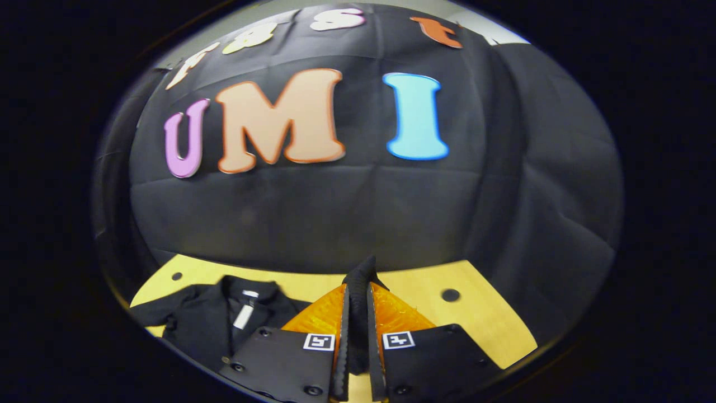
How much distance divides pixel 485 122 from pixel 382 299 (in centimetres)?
64.4

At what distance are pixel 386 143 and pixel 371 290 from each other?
40.2cm

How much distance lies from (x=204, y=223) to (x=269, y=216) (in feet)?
0.839

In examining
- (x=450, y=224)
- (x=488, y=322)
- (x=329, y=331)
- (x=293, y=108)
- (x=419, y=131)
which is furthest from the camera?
(x=450, y=224)

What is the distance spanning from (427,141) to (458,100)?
0.223 meters

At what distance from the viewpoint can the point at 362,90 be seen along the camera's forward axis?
0.363m

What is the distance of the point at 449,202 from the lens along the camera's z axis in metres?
0.467

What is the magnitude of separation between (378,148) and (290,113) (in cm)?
23.9

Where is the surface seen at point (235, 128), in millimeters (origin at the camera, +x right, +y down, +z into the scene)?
(-305, -265, 351)

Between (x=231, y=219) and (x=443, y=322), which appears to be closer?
(x=443, y=322)

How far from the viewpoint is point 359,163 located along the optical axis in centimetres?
42.5

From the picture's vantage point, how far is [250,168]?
403 mm

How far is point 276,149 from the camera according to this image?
0.390 m

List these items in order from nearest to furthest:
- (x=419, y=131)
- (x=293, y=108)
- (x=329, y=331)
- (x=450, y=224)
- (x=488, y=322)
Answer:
(x=329, y=331)
(x=488, y=322)
(x=293, y=108)
(x=419, y=131)
(x=450, y=224)

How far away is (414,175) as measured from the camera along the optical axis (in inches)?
17.36

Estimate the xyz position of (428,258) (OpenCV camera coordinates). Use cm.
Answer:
(23.0, 13.5, 51.8)

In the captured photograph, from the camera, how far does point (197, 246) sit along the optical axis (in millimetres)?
473

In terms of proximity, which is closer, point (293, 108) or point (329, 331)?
point (329, 331)

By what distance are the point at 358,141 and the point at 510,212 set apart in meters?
0.667

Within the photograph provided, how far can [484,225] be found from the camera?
52.1 cm

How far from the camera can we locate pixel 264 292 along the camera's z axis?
0.333m

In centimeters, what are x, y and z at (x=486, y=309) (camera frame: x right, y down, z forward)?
(30.1, 23.3, 28.4)

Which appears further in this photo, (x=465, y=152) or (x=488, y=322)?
(x=465, y=152)
